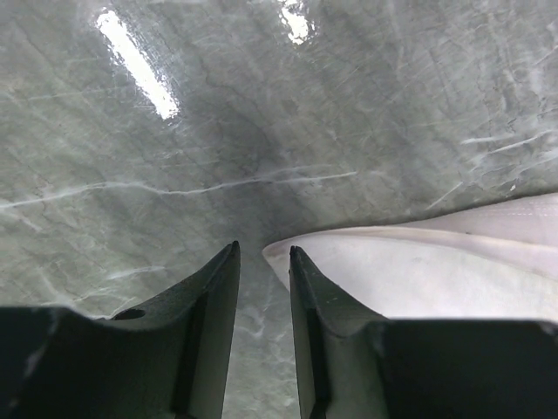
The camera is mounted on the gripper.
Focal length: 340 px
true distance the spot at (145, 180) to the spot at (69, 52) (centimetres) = 5.2
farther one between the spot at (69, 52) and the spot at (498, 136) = spot at (498, 136)
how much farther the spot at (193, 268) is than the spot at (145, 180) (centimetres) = 2.2
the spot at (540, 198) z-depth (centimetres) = 16.6
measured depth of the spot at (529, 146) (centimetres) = 15.3
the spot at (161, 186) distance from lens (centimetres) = 14.3
